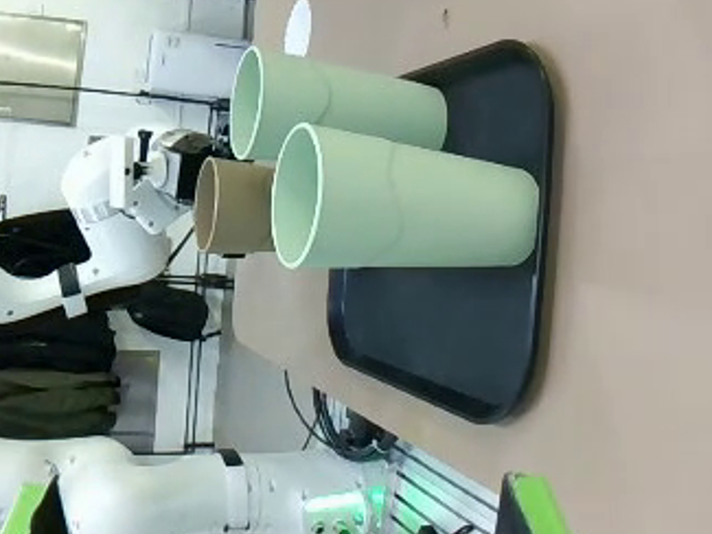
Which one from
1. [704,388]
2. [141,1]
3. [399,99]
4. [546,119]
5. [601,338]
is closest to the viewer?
[704,388]

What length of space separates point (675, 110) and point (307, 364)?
0.570 metres

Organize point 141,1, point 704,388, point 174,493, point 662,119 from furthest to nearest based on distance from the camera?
point 141,1 > point 174,493 > point 662,119 > point 704,388

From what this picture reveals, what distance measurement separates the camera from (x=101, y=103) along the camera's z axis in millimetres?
4089

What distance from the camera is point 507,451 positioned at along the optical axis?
0.527 metres

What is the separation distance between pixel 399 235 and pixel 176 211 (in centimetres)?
46.4

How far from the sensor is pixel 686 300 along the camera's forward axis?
0.392 meters

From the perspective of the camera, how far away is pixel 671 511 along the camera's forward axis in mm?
384

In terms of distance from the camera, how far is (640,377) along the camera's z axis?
1.376 feet

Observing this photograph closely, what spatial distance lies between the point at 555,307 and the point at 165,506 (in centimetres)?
62.7

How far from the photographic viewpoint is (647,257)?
42.1 centimetres

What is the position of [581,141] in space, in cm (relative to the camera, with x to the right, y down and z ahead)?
(14.1, -7.8, 47.9)

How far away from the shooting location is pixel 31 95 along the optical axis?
12.922 feet

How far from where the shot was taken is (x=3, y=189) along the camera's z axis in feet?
12.789

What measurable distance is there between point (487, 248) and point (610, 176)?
9.2 centimetres

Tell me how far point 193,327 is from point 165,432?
73.6cm

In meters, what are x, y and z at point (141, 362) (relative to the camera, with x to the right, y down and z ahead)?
(-1.165, 0.523, 4.211)

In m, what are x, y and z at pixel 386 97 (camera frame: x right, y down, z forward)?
(0.025, -0.132, 0.610)

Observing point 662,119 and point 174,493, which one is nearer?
point 662,119

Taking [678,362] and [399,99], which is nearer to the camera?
[678,362]

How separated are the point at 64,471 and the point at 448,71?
65.6 cm

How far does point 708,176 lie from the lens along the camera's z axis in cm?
38.1

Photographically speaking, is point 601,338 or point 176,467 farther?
point 176,467
